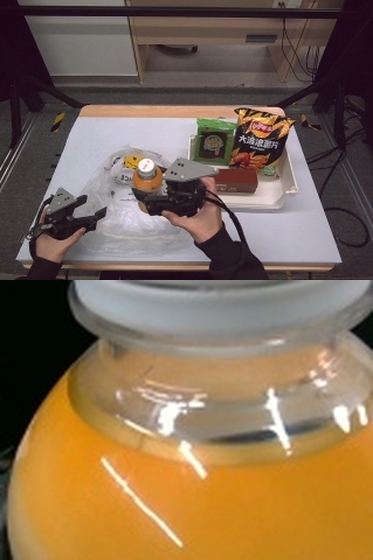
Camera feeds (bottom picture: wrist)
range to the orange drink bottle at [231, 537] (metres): 0.06
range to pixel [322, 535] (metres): 0.06
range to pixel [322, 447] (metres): 0.06
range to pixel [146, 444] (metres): 0.06
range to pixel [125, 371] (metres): 0.06
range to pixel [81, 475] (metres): 0.06
